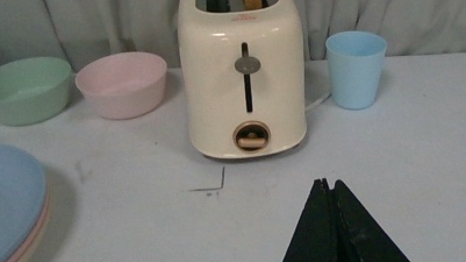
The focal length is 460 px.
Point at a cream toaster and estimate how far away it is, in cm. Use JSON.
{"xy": [242, 55], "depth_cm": 44.7}
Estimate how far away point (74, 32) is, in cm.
66.9
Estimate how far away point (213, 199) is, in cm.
47.2
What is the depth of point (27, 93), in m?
0.664
